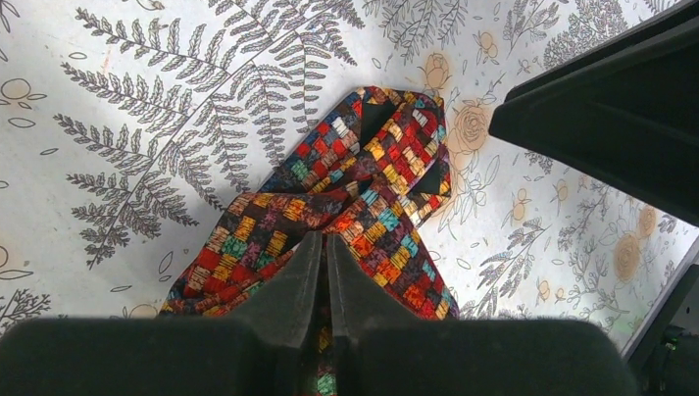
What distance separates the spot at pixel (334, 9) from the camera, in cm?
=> 19.2 cm
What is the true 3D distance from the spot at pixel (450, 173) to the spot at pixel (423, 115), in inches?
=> 1.7 in
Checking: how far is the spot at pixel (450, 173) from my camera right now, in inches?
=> 9.3 in
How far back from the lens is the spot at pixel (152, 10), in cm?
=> 15.2 cm
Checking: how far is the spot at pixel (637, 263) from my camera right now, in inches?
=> 14.0 in
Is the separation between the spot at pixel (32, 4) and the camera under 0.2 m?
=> Yep
